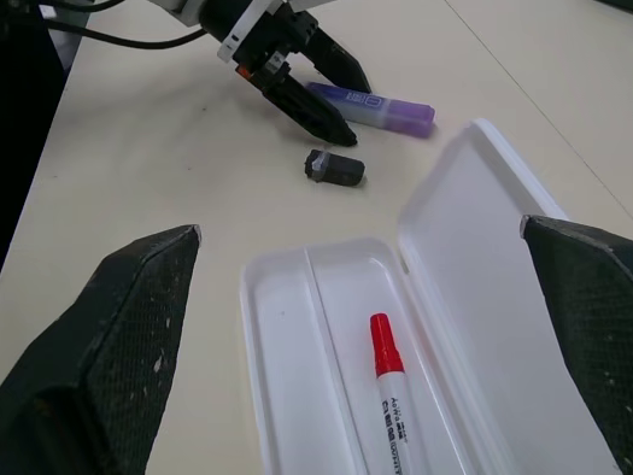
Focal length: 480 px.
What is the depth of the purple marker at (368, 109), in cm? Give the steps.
True size ≈ 2.3 cm
Opposite edges: (365, 125), (372, 95)
Size in the image = √((372 - 365)² + (125 - 95)²) = 31 px
Distance = focal length × true size / size in the image = 480 × 2.3 / 31 = 35.6 cm
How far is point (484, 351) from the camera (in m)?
0.210
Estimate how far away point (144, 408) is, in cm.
7.1
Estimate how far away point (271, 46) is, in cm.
32.3
